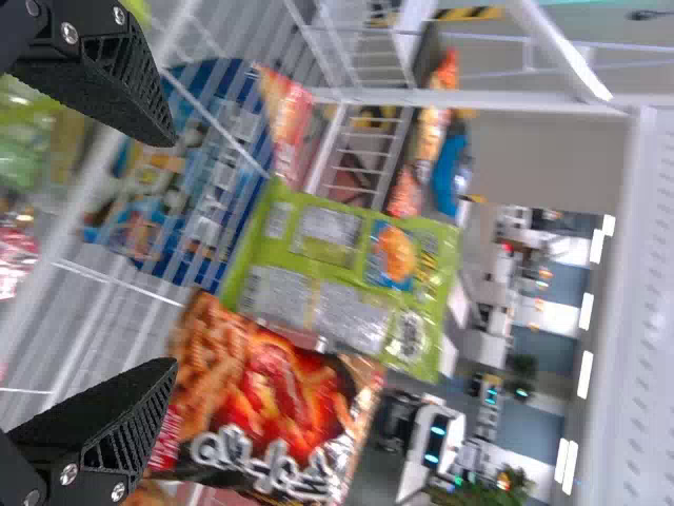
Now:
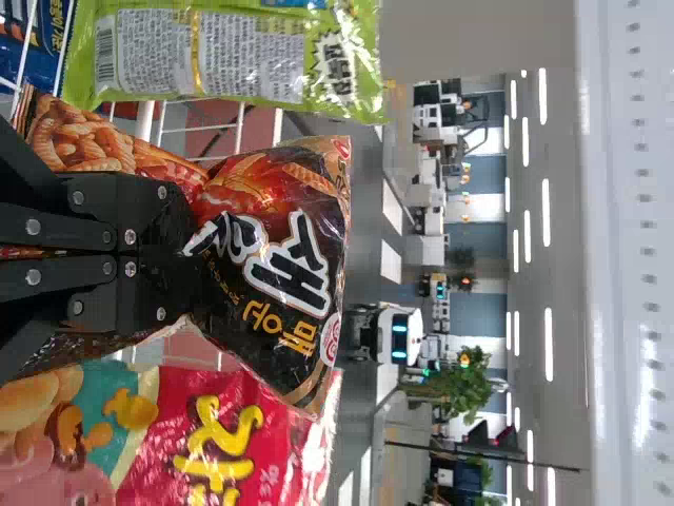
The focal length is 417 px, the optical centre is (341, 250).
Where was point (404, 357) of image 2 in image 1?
[436, 463]
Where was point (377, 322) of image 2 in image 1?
[416, 416]
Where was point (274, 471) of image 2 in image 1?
out of view
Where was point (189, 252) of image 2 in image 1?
out of view
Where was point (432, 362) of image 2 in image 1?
[466, 471]
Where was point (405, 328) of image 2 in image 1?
[444, 432]
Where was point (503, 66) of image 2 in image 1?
[593, 207]
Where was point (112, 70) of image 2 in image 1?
[253, 303]
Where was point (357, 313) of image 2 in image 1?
[397, 401]
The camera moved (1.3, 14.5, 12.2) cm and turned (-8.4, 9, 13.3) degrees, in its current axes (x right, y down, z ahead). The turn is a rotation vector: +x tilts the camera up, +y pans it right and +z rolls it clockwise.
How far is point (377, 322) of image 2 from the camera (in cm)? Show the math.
Same point in image 1: (416, 416)
Lens distortion: small
Corrected for the turn = (416, 416) rotated by (8.4, -9, -13.3) degrees = (375, 334)
Shift in y = 334 - 322 = 12 px
Pixels from centre = 334 - 250 = 84 px
Depth = (focal length · move down - pixels from centre · move ahead) / shift = (417 · 14.5 - 84 · 12.2) / 12 = (6046.5 - 1024.8) / 12 = 5021.7 / 12 = 418.5 cm
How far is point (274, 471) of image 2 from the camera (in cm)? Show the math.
Same point in image 1: out of view, so can't triangulate
Depth ≈ 24.3 cm
